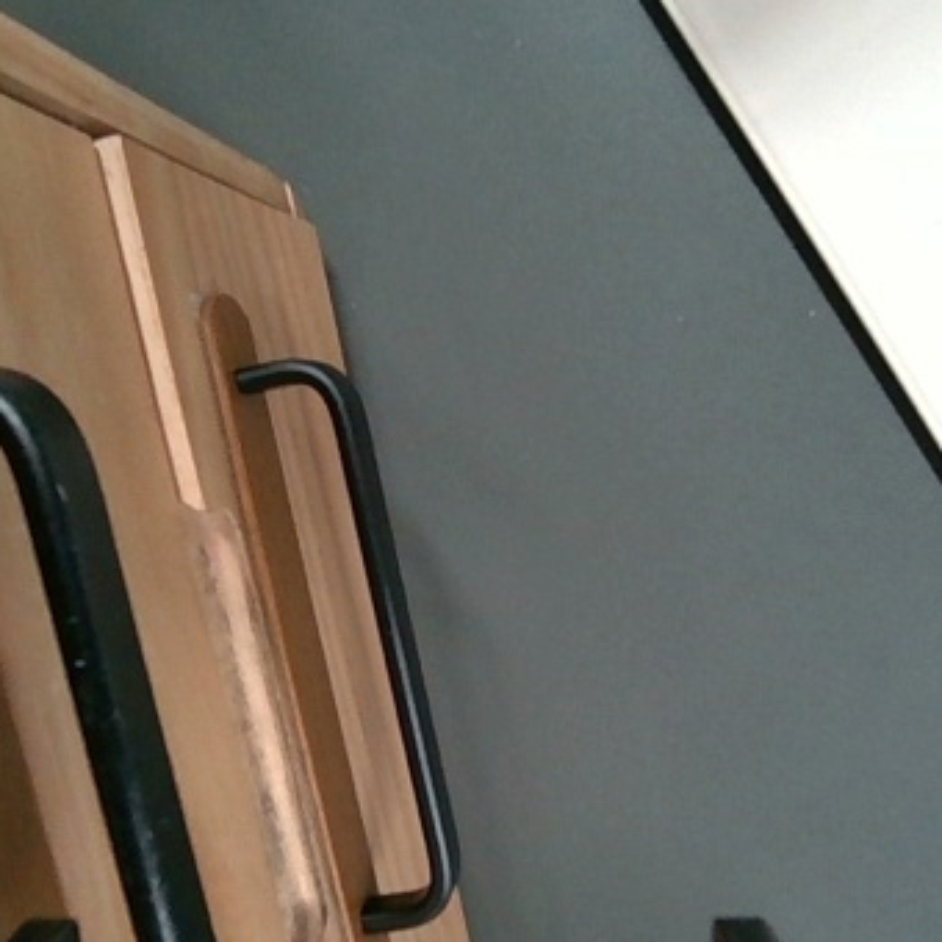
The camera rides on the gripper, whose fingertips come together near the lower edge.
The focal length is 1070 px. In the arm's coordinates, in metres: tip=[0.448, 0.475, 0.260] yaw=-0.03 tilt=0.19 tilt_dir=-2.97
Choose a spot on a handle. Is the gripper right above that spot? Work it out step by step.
Handle: pixel (389, 910)
Going straight down, the gripper lands at: (563, 590)
Offset right in the image ~ -0.039 m
Offset up in the image ~ -0.072 m
Image right, in the arm's axes = (cos(yaw), sin(yaw)) = (cos(-0.03), sin(-0.03)) = (1.000, -0.030)
Image up, in the arm's axes = (-sin(yaw), cos(yaw)) = (0.030, 1.000)
Move = offset right * image right + offset up * image up = -0.039 * (1.000, -0.030) + (-0.072) * (0.030, 1.000) = (-0.041, -0.071) m
Target = tip + move = (0.448, 0.475) + (-0.041, -0.071) = (0.407, 0.404) m
Length of the move = sqrt((-0.041)**2 + (-0.071)**2) = 0.082 m
Lined up (within 0.02 m)? 0.082 >= 0.02, so no
